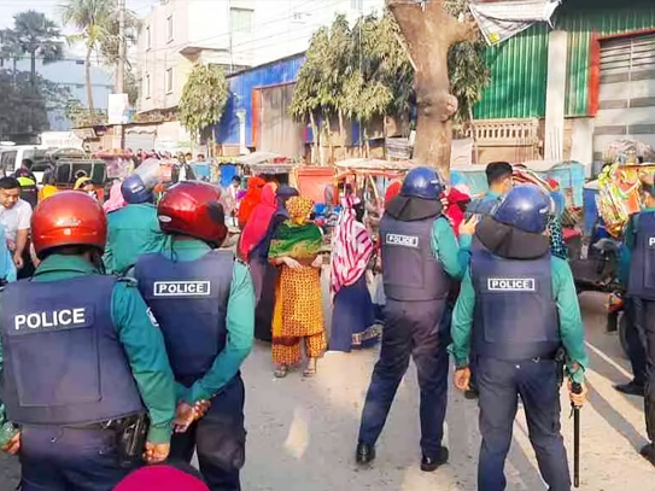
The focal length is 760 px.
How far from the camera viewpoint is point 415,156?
13048 millimetres

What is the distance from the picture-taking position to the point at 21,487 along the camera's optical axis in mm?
2837

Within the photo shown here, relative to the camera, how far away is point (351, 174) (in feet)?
43.5

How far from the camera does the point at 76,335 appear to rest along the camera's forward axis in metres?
2.64

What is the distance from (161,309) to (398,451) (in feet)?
8.27

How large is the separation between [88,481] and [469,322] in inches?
82.8

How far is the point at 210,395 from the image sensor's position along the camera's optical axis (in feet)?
10.7

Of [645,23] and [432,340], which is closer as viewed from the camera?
[432,340]

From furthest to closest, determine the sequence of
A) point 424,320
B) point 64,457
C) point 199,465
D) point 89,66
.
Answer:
point 89,66 → point 424,320 → point 199,465 → point 64,457

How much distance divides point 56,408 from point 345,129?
19.2 metres

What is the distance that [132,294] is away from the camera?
9.08ft

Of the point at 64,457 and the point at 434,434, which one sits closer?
the point at 64,457

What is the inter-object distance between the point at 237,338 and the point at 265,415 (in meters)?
2.92

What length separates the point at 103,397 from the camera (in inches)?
105

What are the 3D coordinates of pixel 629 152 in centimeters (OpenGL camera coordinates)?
(384, 118, -982)

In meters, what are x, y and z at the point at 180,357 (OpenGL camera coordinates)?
(-0.65, -0.50, -3.35)

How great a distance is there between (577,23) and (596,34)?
0.52 metres

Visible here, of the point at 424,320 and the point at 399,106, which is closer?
the point at 424,320

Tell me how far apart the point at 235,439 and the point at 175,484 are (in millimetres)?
2063

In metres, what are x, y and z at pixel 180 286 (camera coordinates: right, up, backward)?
(-0.64, -0.18, -3.32)

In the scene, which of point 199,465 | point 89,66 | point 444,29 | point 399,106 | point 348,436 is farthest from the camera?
point 89,66

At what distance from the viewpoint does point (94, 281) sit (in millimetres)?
2704

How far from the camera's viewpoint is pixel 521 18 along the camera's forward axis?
13.6 metres
